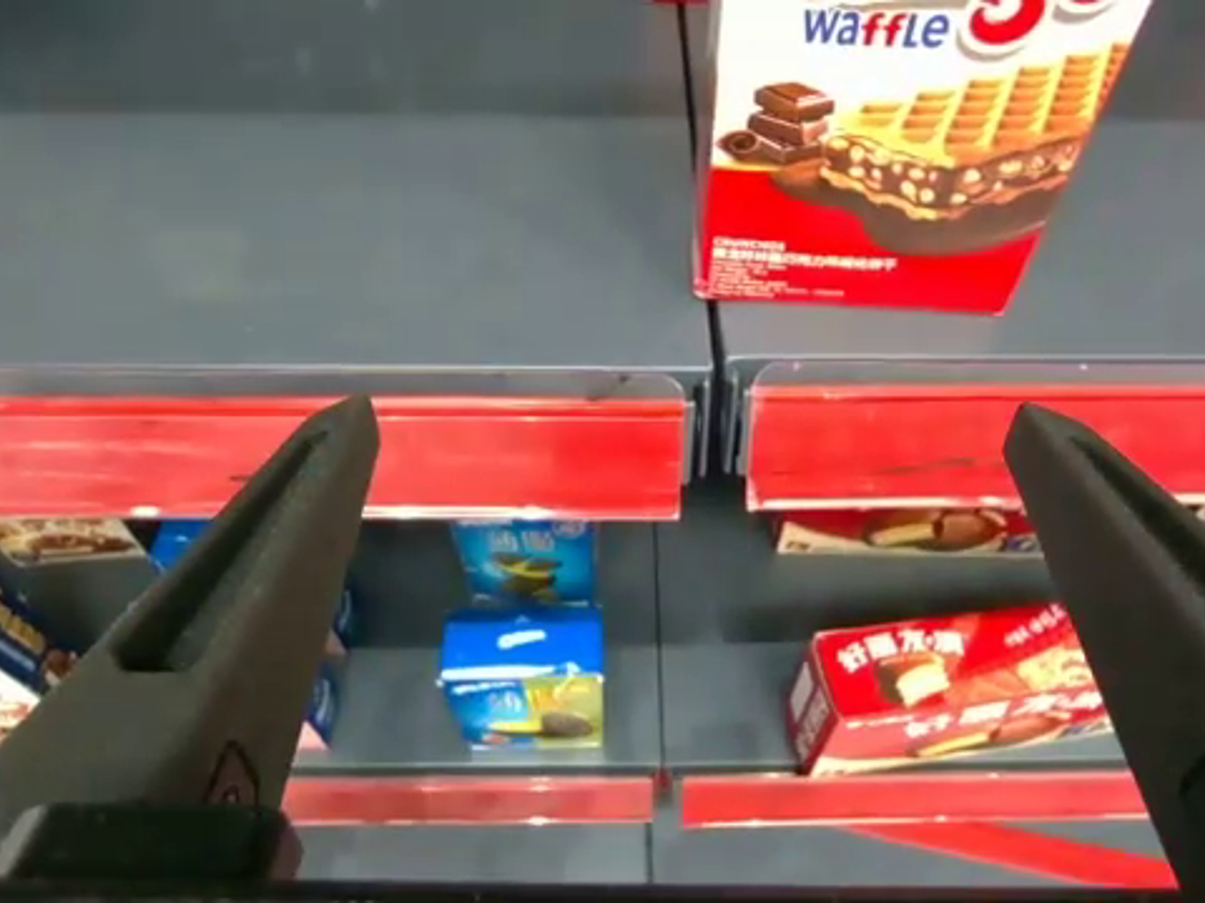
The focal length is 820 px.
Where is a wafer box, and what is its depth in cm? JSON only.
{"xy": [907, 109], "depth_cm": 20.8}
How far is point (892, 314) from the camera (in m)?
0.26
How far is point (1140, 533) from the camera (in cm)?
9.5
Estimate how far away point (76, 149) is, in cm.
31.8
